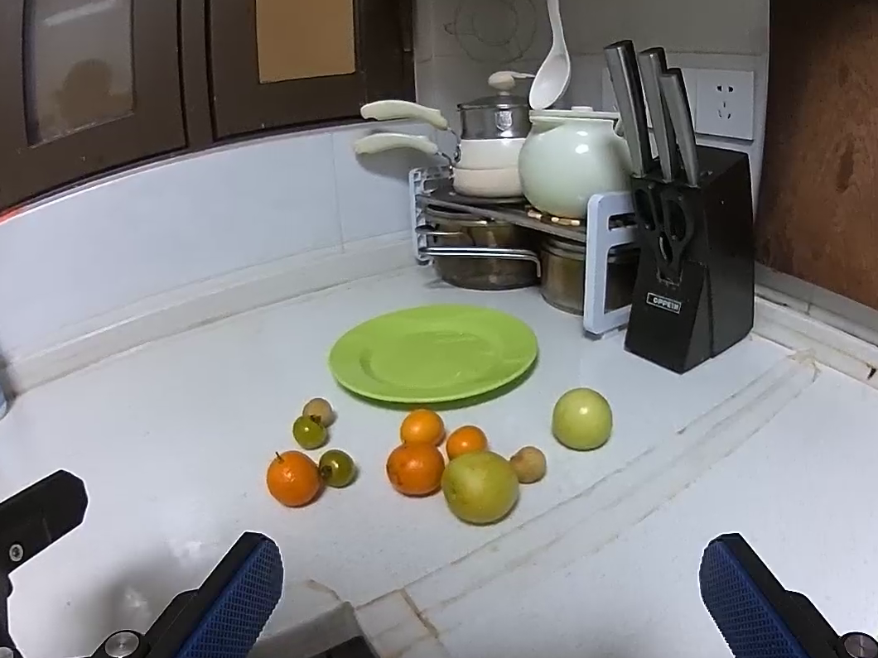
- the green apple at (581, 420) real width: 4.8 cm
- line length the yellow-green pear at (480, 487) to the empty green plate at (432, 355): 25.9 cm
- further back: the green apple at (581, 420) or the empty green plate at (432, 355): The empty green plate
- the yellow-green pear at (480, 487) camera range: 32.3 cm
